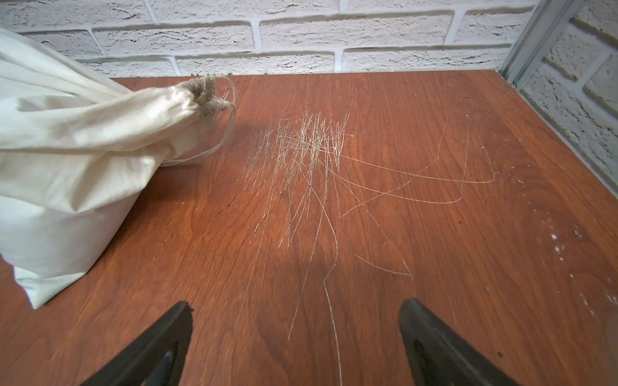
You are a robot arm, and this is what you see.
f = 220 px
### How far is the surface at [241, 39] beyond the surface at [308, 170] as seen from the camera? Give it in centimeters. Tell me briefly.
Around 13.8 cm deeper.

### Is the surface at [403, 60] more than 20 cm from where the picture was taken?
yes

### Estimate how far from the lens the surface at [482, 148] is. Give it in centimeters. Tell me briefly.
24.2 cm, roughly.

